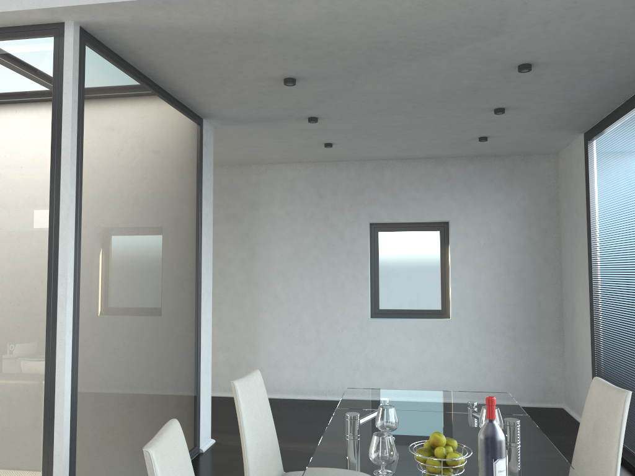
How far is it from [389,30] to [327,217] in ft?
11.6

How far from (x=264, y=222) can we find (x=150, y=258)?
9.50 ft

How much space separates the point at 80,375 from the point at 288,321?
363 cm

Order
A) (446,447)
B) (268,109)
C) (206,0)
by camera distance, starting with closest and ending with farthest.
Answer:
(446,447)
(206,0)
(268,109)

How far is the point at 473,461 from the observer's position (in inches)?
79.4

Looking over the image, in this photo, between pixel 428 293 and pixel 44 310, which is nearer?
pixel 44 310

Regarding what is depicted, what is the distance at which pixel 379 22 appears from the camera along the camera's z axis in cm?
280

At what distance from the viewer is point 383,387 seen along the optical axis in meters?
6.09

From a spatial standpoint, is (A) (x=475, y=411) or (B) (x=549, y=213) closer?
(A) (x=475, y=411)

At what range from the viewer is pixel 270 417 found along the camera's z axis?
2598mm

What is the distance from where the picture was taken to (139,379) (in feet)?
11.2

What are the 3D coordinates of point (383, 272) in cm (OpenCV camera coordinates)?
(77, 40, 639)

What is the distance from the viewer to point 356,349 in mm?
6169

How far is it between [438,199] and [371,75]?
283cm

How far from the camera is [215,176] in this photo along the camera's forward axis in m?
6.55

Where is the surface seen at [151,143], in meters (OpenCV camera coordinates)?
(-1.09, -0.62, 3.62)

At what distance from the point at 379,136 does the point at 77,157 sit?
3.01 metres

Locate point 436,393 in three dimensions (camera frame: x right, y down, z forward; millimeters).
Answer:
(684, 890, 3152)

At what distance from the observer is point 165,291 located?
12.5 feet

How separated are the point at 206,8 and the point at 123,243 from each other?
1420 mm

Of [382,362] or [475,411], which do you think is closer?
[475,411]

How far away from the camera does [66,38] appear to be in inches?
109

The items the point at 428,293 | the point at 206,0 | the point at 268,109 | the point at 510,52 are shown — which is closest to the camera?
the point at 206,0
